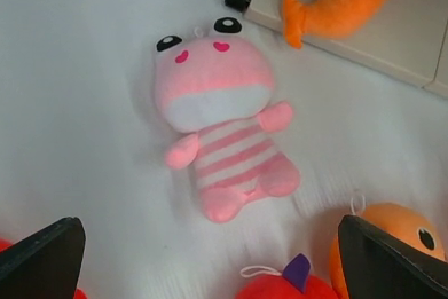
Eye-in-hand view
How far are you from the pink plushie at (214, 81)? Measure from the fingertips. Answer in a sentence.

The straight-line distance between the gripper tips and the pink plushie at (214, 81) is 0.284 meters.

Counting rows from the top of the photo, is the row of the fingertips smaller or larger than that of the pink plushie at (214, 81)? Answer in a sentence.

The row number is larger for the fingertips.

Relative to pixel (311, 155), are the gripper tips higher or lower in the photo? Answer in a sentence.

In the photo, the gripper tips appear lower than pixel (311, 155).

